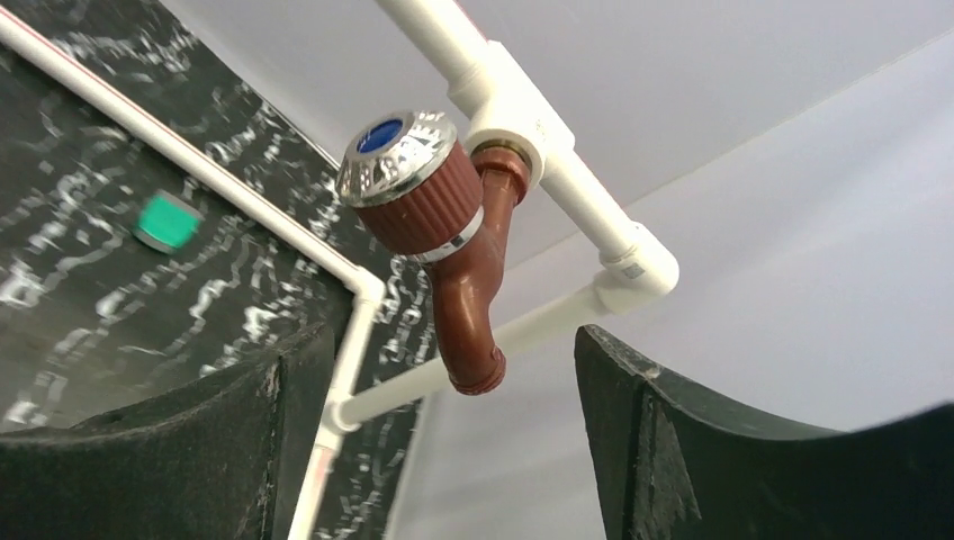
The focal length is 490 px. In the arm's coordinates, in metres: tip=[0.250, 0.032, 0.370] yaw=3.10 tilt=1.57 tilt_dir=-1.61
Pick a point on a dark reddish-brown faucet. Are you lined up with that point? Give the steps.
Dark reddish-brown faucet: pixel (432, 196)
Where the gripper would land, going straight down: (452, 332)
Error right in the picture ≈ -0.032 m
Error up in the picture ≈ 0.019 m
Picture right, in the arm's axes = (cos(yaw), sin(yaw)) = (cos(3.10), sin(3.10)) = (-0.999, 0.042)
Picture up, in the arm's axes = (-sin(yaw), cos(yaw)) = (-0.042, -0.999)
Move = error right × picture right + error up × picture up = -0.032 × (-0.999, 0.042) + 0.019 × (-0.042, -0.999) = (0.031, -0.020) m
New position = tip + move = (0.250, 0.032) + (0.031, -0.020) = (0.281, 0.012) m
Distance to move = √(0.031² + (-0.020)²) = 0.037 m
Lined up (within 0.02 m)? 0.037 ≥ 0.02, so no
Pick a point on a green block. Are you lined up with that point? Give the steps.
Green block: pixel (170, 219)
Where the gripper would land, going straight down: (452, 332)
Error right in the picture ≈ -0.045 m
Error up in the picture ≈ 0.258 m
Picture right, in the arm's axes = (cos(yaw), sin(yaw)) = (cos(3.10), sin(3.10)) = (-0.999, 0.042)
Picture up, in the arm's axes = (-sin(yaw), cos(yaw)) = (-0.042, -0.999)
Move = error right × picture right + error up × picture up = -0.045 × (-0.999, 0.042) + 0.258 × (-0.042, -0.999) = (0.034, -0.260) m
New position = tip + move = (0.250, 0.032) + (0.034, -0.260) = (0.284, -0.228) m
Distance to move = √(0.034² + (-0.260)²) = 0.262 m
Lined up (within 0.02 m)? 0.262 ≥ 0.02, so no
